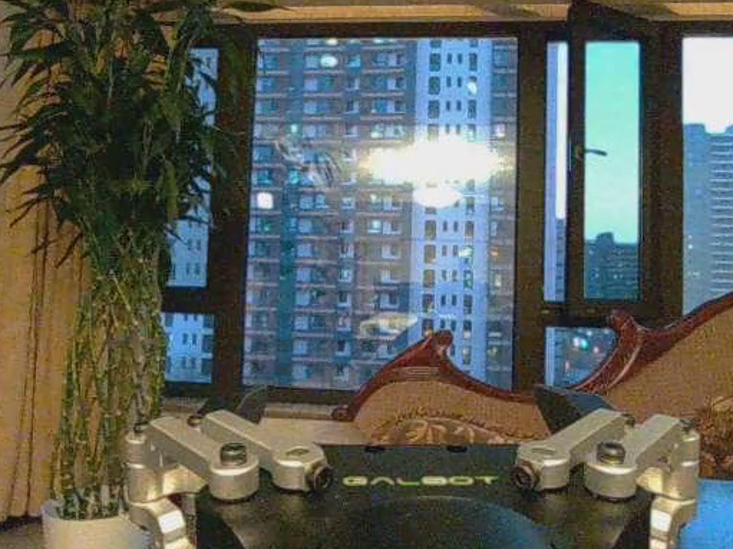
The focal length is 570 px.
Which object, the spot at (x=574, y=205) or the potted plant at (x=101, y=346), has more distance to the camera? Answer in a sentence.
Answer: Of the two, the spot at (x=574, y=205) and the potted plant at (x=101, y=346), the farther is the spot at (x=574, y=205).
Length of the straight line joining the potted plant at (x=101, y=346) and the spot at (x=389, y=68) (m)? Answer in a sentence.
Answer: The distance from the potted plant at (x=101, y=346) to the spot at (x=389, y=68) is 1.72 m.
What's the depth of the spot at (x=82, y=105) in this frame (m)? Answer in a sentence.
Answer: From the viewpoint of this photo, the spot at (x=82, y=105) is 1.56 m away.
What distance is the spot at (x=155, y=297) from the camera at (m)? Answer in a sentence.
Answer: The spot at (x=155, y=297) appears at a camera distance of 1.74 m.
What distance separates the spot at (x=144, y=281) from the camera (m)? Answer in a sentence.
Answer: The range from the camera to the spot at (x=144, y=281) is 1.70 m.
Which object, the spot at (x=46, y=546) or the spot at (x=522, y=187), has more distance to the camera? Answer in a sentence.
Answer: From the camera's viewpoint, the farther of the spot at (x=46, y=546) and the spot at (x=522, y=187) is the spot at (x=522, y=187).
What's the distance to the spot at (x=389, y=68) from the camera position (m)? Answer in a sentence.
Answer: Relative to the camera, the spot at (x=389, y=68) sits at a depth of 2.57 m.
